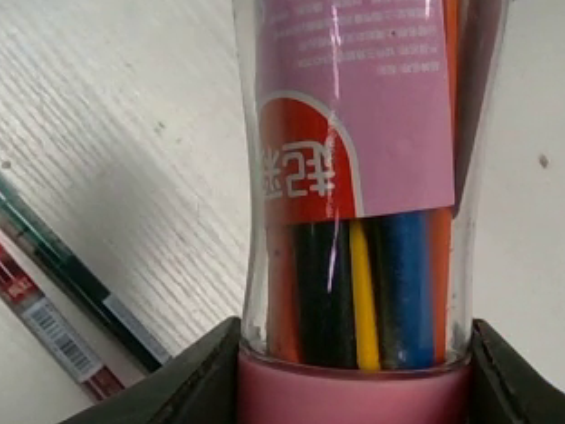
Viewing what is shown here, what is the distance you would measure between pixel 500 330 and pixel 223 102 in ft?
0.525

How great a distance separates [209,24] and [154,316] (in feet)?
0.375

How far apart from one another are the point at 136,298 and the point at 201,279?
0.024 m

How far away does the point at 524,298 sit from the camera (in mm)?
325

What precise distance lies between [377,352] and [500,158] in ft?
0.798

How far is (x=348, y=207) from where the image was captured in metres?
0.110

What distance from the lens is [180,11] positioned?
0.283 metres

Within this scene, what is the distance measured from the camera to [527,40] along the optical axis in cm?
35.0

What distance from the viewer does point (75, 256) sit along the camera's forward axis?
249 mm

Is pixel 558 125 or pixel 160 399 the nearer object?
pixel 160 399

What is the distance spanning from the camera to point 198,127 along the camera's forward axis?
0.279 metres

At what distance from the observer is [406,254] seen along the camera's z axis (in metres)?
0.111

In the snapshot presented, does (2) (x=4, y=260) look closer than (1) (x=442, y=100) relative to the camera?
No

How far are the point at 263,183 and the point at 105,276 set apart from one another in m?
0.151

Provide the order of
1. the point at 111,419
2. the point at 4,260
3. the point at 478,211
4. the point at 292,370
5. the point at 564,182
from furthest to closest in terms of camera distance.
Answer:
the point at 564,182 > the point at 478,211 > the point at 4,260 > the point at 292,370 > the point at 111,419

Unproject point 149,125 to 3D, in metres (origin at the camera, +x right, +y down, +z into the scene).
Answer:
(-0.048, -0.031, 0.272)

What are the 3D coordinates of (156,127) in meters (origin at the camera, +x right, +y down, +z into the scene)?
(-0.045, -0.031, 0.273)

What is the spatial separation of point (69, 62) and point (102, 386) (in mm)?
113

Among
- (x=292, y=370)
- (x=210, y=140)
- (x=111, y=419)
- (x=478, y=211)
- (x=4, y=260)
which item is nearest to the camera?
(x=111, y=419)

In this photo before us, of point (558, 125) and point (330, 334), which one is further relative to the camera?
point (558, 125)

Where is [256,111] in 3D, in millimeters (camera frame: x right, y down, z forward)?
(-4, -16, 121)

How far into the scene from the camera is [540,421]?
8.6 centimetres

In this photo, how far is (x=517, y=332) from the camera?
12.62 inches
